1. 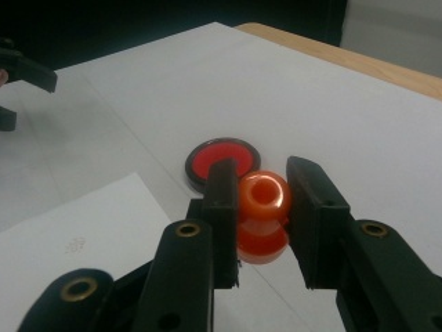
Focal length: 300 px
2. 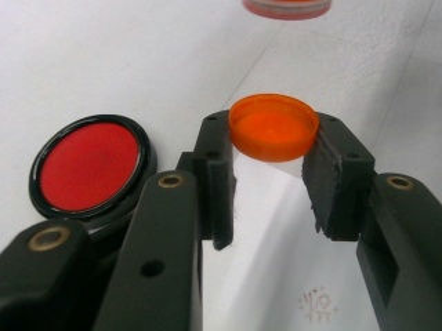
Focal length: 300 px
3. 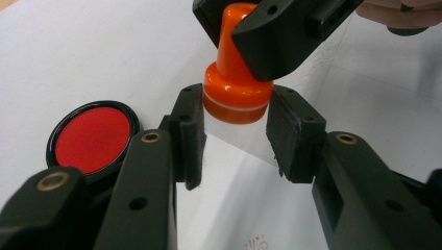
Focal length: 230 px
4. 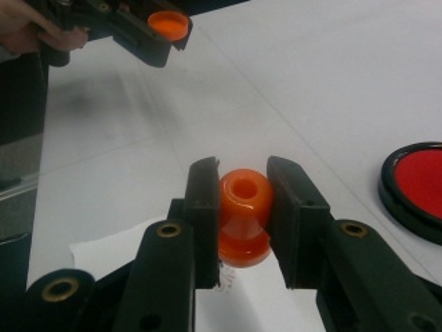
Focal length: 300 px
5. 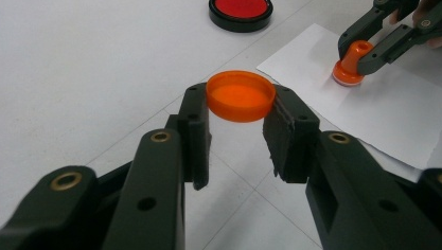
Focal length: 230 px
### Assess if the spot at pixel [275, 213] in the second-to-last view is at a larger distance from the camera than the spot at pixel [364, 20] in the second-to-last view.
No

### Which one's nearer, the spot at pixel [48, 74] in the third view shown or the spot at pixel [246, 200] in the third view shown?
Should be the spot at pixel [246, 200] in the third view shown.

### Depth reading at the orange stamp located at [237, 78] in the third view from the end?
Depth: 9.2cm.

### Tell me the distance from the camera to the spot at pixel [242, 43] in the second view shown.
It's 22.1cm away.

